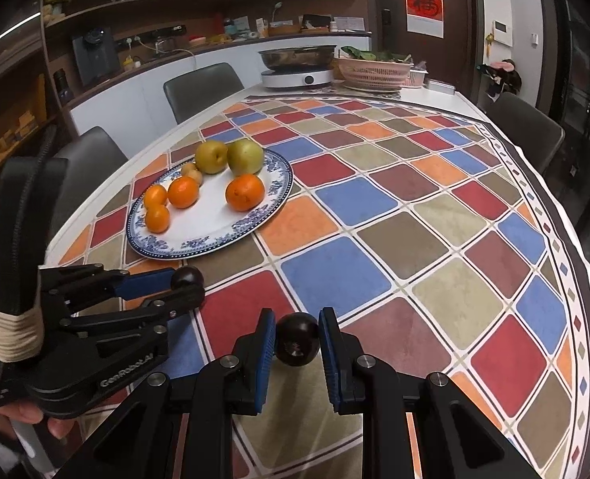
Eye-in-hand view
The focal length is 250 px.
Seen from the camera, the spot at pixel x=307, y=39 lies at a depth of 141.3 centimeters.
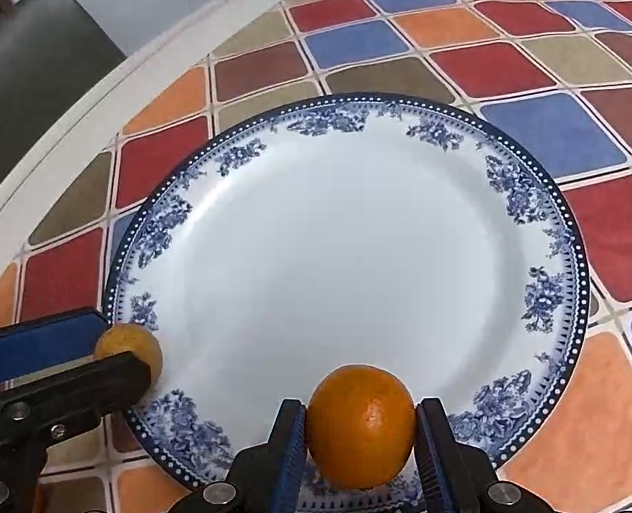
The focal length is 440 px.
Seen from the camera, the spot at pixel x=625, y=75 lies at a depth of 24.2 centimeters.
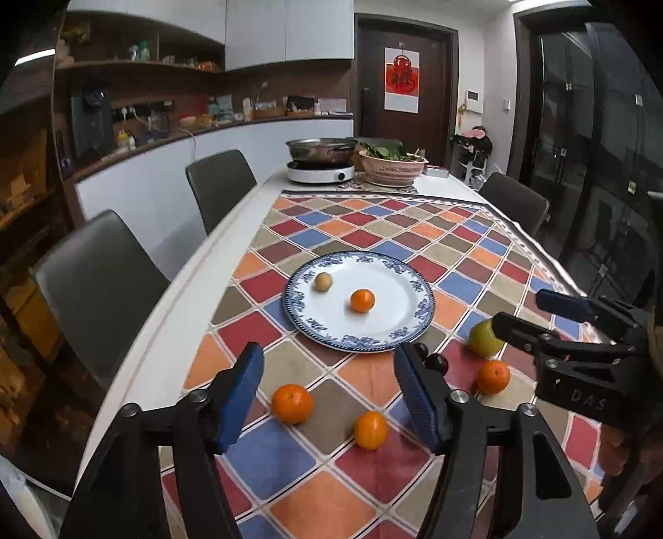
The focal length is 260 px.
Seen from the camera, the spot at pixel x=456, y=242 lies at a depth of 52.4 centimeters.
